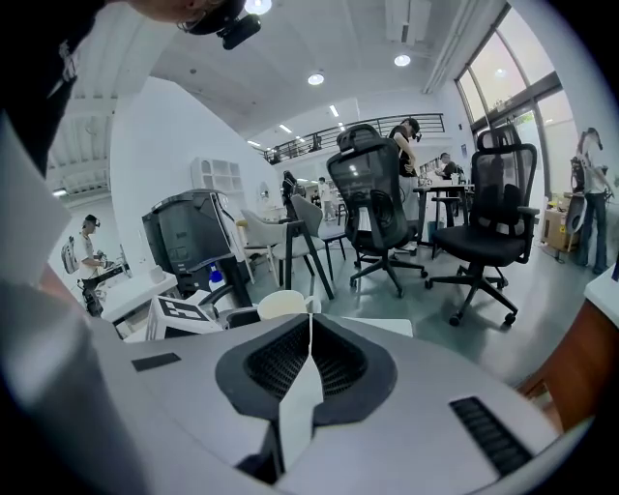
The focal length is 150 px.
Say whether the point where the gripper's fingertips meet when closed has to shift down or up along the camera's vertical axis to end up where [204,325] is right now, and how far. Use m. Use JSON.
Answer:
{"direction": "down", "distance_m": 0.040}

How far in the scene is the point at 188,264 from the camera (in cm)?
104.8

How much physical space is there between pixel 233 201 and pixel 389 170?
2.871 metres

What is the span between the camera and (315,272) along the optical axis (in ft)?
5.104

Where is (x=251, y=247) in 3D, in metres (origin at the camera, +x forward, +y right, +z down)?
(1.376, -0.581, 0.047)

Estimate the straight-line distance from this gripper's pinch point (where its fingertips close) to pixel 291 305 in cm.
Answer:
15.9

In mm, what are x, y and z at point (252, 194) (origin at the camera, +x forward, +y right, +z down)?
(3401, -1448, -1203)

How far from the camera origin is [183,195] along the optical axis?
959mm

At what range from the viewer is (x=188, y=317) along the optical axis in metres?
0.129

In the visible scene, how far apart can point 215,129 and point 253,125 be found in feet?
13.020

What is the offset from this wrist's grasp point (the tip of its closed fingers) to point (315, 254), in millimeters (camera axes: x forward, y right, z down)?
(835, 36, 22)

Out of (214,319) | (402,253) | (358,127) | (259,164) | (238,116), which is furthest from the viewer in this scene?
(238,116)

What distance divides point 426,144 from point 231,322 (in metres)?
6.211

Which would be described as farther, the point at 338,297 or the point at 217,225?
the point at 217,225

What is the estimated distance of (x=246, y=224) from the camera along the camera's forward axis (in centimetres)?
122.2

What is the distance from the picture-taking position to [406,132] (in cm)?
105.0

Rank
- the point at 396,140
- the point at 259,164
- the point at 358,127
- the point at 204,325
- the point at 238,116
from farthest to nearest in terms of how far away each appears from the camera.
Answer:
the point at 238,116
the point at 259,164
the point at 396,140
the point at 358,127
the point at 204,325

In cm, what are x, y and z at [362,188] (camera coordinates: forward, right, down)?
(89.6, 33.3, -36.1)

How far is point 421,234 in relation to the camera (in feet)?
2.962

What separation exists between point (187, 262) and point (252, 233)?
2.352 ft

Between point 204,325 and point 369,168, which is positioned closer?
point 204,325

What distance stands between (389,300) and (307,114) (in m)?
7.151

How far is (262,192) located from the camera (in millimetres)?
3801

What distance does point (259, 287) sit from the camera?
1394 millimetres

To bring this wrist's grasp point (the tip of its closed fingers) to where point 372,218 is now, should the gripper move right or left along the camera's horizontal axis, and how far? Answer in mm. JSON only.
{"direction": "right", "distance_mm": 395}

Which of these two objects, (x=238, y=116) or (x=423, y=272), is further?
(x=238, y=116)

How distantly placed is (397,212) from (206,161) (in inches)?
117.32
